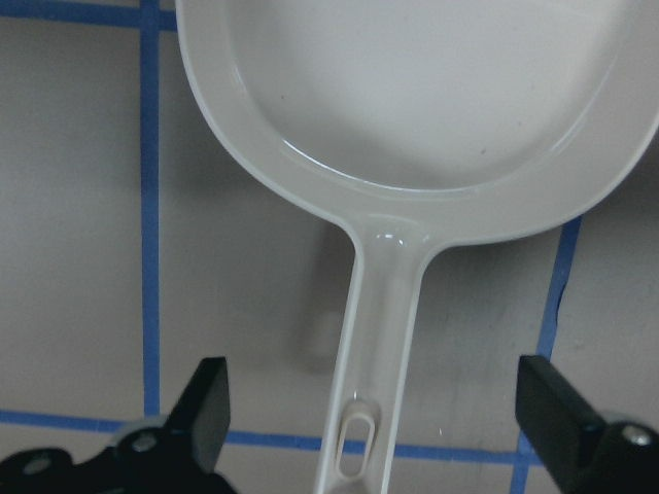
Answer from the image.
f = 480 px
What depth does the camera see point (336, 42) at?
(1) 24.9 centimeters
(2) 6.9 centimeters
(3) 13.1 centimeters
1
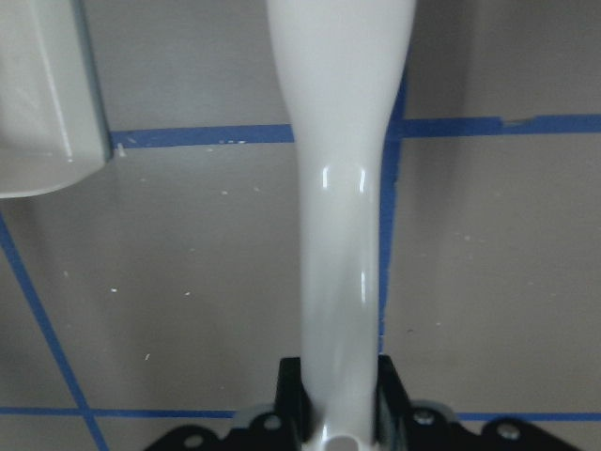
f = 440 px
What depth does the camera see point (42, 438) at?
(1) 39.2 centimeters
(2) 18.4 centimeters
1
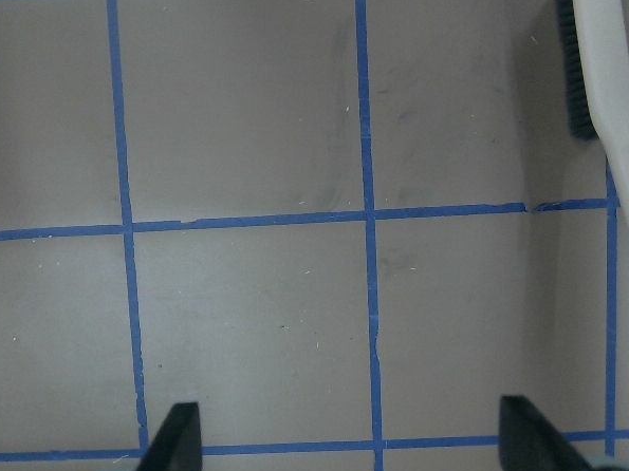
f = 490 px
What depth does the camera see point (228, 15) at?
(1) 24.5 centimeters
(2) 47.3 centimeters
2
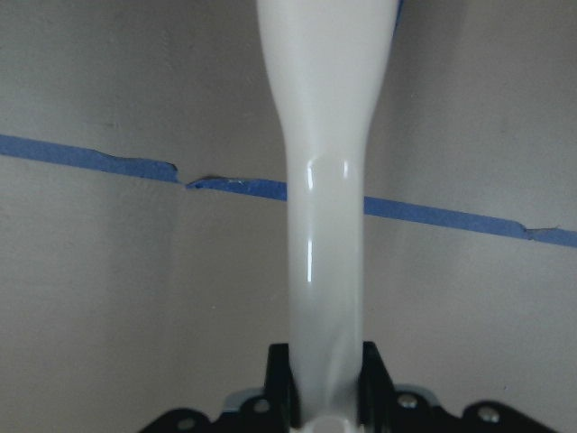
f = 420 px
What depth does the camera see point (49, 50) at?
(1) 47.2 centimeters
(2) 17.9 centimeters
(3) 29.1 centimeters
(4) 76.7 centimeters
2
